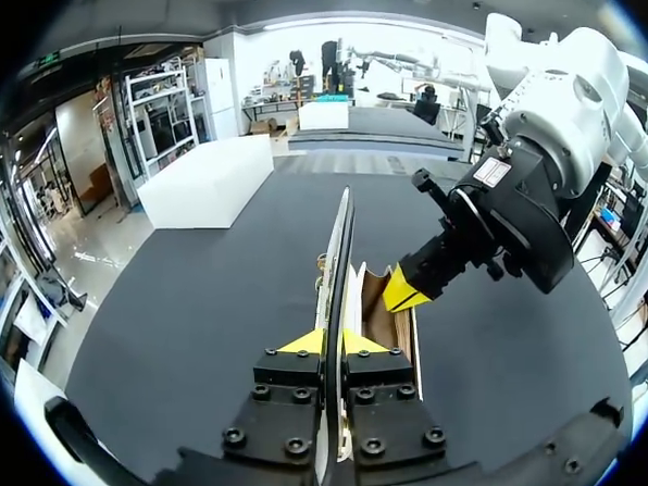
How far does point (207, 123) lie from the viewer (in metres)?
3.775

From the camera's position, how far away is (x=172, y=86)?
2.719 m

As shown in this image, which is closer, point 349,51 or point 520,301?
point 520,301

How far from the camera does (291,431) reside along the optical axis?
2.03 inches

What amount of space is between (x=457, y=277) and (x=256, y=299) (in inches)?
14.76

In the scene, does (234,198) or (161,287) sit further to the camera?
(234,198)

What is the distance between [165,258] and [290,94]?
544.9 centimetres

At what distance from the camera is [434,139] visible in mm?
1211

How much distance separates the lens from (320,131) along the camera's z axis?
135.5 cm

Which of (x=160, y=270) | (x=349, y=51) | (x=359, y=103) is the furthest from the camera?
(x=359, y=103)

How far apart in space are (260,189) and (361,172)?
0.349 m

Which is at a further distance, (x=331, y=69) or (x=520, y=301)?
(x=331, y=69)

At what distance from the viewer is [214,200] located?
19.68 inches

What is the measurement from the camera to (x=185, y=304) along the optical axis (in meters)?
0.371

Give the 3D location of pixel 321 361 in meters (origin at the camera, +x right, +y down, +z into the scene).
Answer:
(-0.001, 0.049, 0.086)

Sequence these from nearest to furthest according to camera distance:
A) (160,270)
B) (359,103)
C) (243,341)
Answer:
1. (243,341)
2. (160,270)
3. (359,103)

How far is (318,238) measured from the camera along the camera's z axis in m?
0.499

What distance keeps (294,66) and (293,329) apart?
572.9 cm

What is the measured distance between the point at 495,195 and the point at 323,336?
5.66 inches

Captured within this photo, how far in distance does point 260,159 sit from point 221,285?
467mm

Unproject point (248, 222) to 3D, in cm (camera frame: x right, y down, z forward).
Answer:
(-19.3, -5.3, 56.7)

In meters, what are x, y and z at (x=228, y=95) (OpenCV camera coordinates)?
(-2.189, -3.363, 4.121)

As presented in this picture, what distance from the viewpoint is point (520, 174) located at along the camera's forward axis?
110mm
